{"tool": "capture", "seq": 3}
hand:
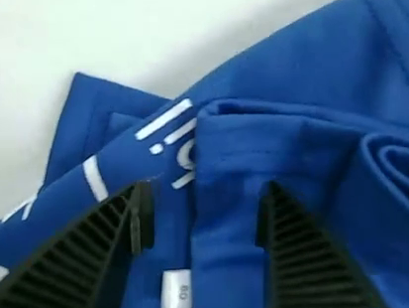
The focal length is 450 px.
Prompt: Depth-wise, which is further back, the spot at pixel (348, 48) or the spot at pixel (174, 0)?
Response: The spot at pixel (174, 0).

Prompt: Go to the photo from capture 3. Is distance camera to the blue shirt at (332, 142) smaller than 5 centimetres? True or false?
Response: False.

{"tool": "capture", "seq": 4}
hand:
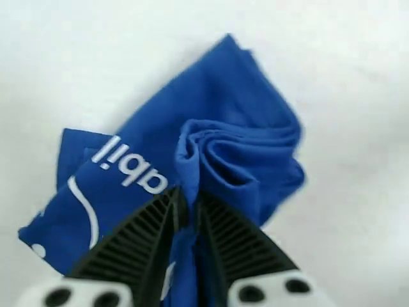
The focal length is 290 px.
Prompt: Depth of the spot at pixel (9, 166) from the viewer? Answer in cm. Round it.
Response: 19 centimetres.

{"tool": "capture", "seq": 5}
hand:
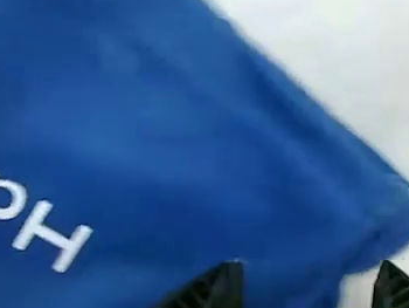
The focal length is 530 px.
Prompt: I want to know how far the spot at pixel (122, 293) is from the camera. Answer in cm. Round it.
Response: 16 centimetres.

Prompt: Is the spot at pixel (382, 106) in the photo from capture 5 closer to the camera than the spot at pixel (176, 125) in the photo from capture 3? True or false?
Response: False.

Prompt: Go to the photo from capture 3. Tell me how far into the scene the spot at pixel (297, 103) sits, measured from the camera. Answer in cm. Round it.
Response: 13 centimetres.

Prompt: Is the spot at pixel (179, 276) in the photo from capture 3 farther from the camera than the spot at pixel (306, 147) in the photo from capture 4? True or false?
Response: False.

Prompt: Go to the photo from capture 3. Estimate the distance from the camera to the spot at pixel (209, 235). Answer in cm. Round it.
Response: 14 centimetres.

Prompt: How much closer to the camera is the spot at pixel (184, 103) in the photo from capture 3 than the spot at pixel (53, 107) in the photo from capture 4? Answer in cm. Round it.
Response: 4 centimetres.

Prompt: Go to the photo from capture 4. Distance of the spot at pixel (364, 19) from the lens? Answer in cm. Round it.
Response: 15 centimetres.

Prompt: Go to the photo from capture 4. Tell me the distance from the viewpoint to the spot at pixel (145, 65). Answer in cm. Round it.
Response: 16 centimetres.

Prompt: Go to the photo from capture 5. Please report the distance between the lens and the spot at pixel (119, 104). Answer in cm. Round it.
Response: 15 centimetres.

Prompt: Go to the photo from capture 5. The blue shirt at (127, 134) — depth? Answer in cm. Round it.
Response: 15 centimetres.

